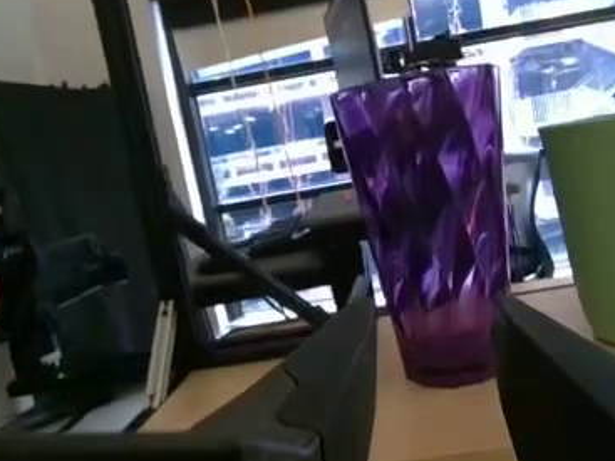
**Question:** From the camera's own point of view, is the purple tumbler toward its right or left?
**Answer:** right

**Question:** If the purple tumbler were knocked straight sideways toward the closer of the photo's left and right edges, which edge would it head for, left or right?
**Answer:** right

